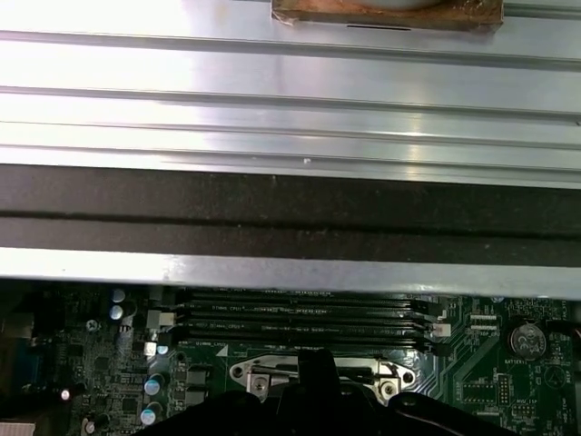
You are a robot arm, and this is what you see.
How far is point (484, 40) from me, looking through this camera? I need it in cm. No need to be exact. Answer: Approximately 25 centimetres
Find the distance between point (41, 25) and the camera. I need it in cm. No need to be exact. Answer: Approximately 25 centimetres
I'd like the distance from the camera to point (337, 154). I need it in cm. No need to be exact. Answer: Approximately 24 centimetres
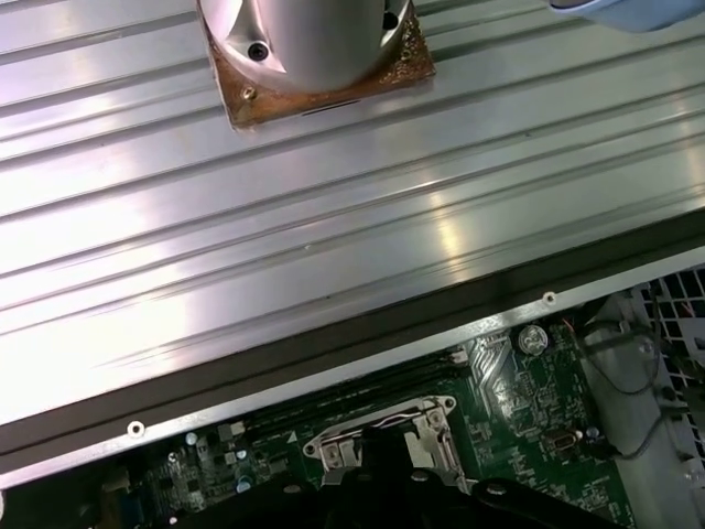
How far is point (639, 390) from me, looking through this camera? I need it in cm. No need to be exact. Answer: Approximately 31 centimetres
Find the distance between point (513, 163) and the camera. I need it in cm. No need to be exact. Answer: Approximately 33 centimetres
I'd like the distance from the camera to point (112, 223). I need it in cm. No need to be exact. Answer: Approximately 31 centimetres
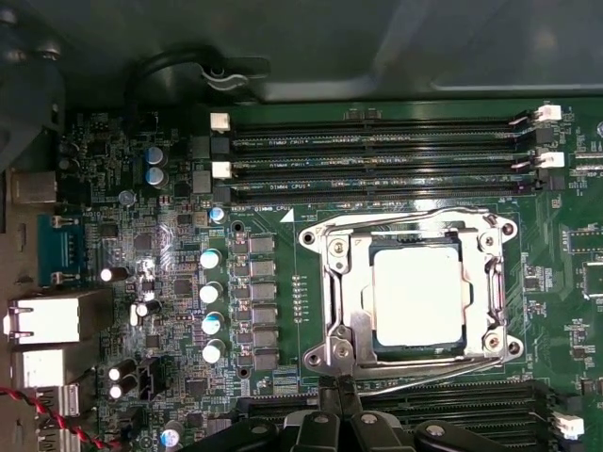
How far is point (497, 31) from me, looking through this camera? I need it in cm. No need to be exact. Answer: Approximately 12 centimetres
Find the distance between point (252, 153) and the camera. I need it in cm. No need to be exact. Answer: Approximately 17 centimetres
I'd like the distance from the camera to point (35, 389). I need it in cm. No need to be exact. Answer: Approximately 15 centimetres
